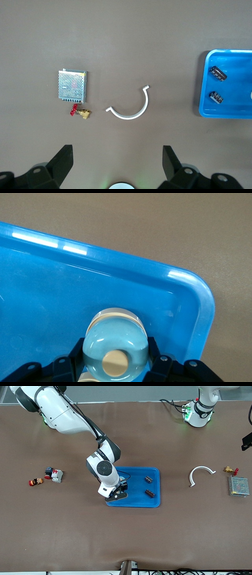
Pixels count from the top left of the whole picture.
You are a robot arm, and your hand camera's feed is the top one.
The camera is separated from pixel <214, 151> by 672 millimeters.
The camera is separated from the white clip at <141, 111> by 621 millimeters.
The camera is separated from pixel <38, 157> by 705 millimeters.
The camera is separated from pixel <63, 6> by 561 millimeters.
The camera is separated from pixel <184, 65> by 595 millimeters.
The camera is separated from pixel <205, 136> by 658 millimeters.
